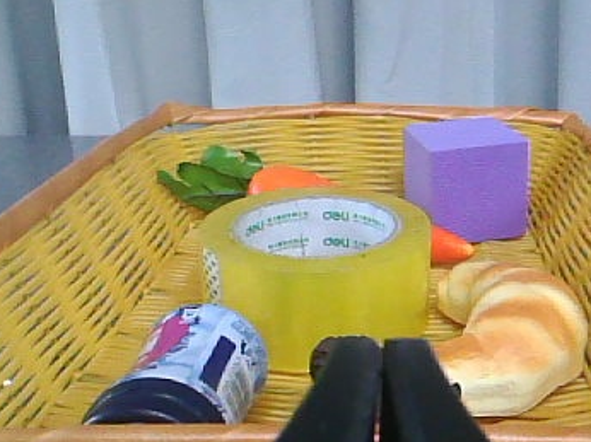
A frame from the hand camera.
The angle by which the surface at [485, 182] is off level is 90 deg.
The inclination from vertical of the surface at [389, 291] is 4 deg.
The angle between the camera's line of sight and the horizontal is 21 deg.
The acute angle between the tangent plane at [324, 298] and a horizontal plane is 87 deg.
